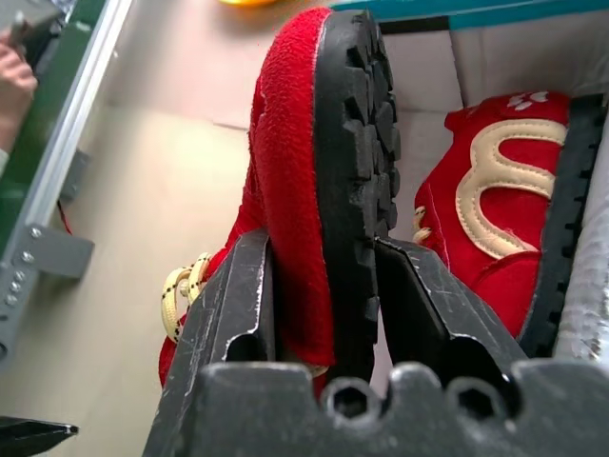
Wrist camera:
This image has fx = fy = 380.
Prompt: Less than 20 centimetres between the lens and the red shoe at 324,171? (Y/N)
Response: Y.

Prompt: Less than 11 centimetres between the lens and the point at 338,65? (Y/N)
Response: Y.

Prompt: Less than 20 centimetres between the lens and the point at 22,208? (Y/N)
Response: N.

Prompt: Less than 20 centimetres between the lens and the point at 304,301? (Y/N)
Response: Y.

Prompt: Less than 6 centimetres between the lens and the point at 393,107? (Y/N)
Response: N.

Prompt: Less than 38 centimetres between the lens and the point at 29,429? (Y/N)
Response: Y.

